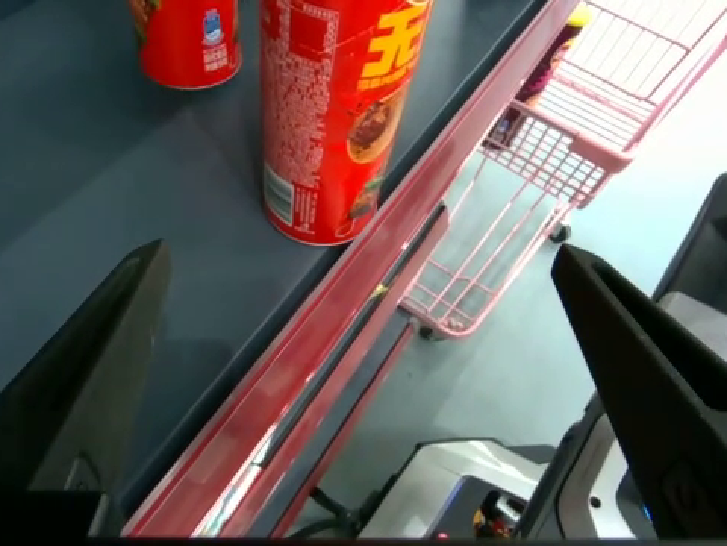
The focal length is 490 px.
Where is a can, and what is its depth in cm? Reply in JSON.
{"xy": [340, 44], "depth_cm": 17.7}
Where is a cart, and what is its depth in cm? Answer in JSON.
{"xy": [562, 153], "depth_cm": 72.5}
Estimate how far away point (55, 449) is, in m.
0.07
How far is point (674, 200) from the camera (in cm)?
154.6
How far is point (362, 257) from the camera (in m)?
0.28
